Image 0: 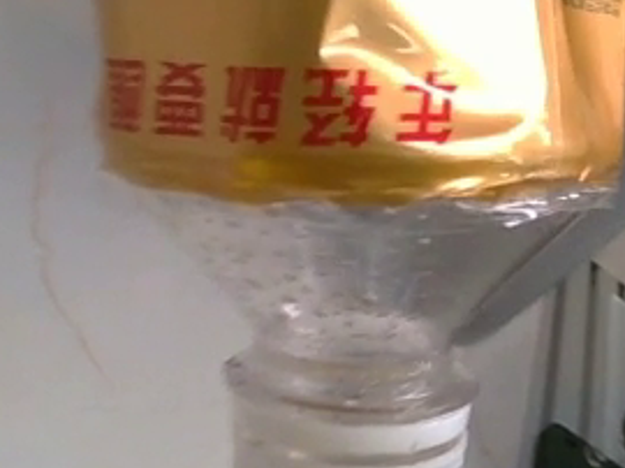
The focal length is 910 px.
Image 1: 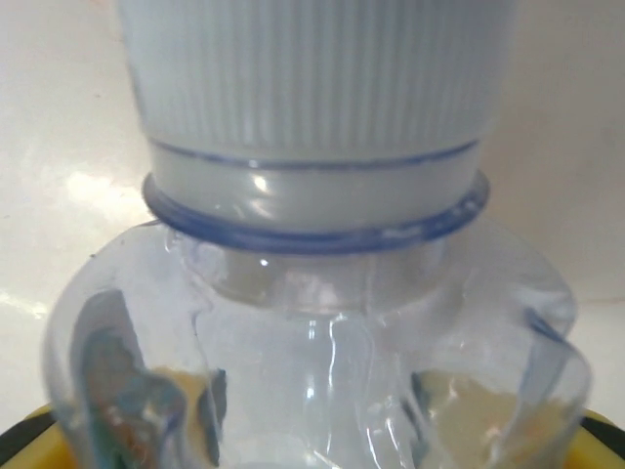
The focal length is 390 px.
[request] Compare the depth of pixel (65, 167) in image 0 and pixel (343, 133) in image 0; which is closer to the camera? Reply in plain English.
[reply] Pixel (343, 133) in image 0, it seems.
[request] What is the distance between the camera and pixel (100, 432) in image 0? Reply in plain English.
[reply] It's roughly 15.5 inches from the lens.
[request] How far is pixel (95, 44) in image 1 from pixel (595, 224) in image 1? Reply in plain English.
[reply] Straight line: 5.0 inches.
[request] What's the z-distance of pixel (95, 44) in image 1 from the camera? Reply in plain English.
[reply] Roughly 3.3 inches from the viewpoint.
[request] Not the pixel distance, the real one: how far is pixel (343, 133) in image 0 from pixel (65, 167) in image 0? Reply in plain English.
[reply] 16.6 inches
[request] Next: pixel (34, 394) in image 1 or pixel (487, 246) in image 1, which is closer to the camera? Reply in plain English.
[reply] That would be pixel (487, 246) in image 1.
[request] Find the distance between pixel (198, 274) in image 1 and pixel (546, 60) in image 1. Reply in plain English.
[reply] I'd say 4.0 inches.
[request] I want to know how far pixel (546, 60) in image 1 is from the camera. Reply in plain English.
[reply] Close to 3.2 inches.
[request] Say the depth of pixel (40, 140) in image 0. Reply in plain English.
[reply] Somewhere near 19.1 inches.
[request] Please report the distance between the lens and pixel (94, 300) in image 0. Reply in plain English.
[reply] That's 17.2 inches.
